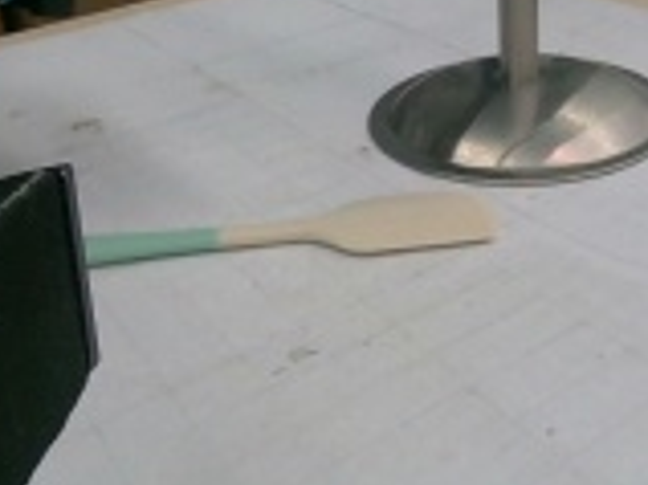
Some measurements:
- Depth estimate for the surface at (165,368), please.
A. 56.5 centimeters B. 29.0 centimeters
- B. 29.0 centimeters
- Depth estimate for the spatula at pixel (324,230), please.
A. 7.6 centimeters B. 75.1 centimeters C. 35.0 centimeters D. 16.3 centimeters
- C. 35.0 centimeters
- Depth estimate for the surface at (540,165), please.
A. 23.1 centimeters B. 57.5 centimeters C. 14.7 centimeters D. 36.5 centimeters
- D. 36.5 centimeters
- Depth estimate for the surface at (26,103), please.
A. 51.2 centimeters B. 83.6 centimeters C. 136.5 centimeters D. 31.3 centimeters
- A. 51.2 centimeters
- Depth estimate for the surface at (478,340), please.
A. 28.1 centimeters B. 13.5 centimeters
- A. 28.1 centimeters
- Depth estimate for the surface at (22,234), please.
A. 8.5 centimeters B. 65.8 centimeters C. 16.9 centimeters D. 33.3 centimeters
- A. 8.5 centimeters
